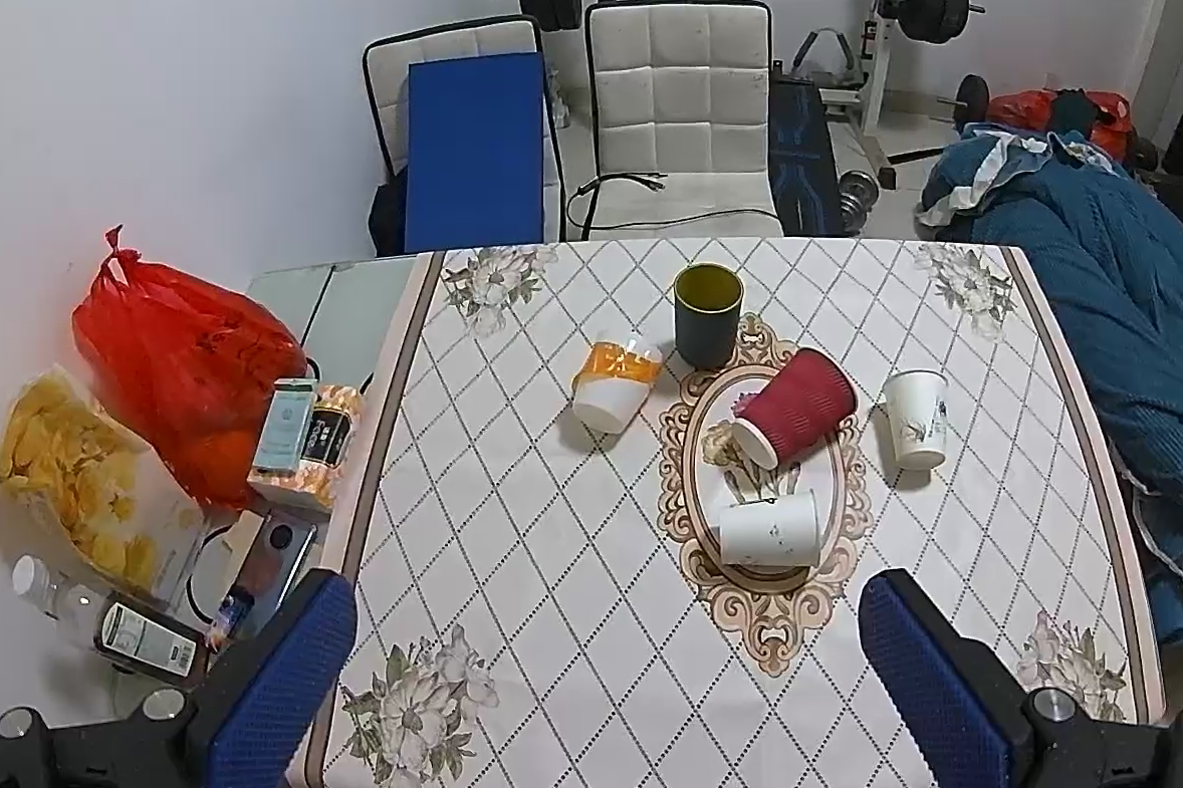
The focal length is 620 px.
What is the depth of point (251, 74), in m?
0.785
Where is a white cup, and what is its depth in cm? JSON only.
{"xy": [914, 397], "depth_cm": 57.6}
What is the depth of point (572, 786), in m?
0.451
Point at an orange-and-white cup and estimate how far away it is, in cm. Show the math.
Position in the image: (619, 369)
Edge pixels: (588, 427), (638, 335)
Size in the image = sqrt((638 - 588)^2 + (427 - 335)^2) = 105 px
Real size: about 10.7 cm
Distance = focal length * real size / size in the image = 620 * 10.7 / 105 = 63.2 cm
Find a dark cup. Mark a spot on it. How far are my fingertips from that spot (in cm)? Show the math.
Where the fingertips would meet: pixel (602, 553), depth: about 13.1 cm
Dark cup: pixel (708, 293), depth: about 64.3 cm
Ahead = object depth - fingertip depth = 64.3 - 13.1 = 51.2 cm
Right of the fingertips: about 11.1 cm
Down from the fingertips: about -14.0 cm
Total distance = sqrt(ahead^2 + right^2 + down^2) = sqrt(51.2^2 + 11.1^2 + (-14.0)^2) = 54.2 cm
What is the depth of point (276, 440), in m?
0.603
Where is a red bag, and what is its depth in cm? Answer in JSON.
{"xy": [184, 356], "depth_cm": 56.0}
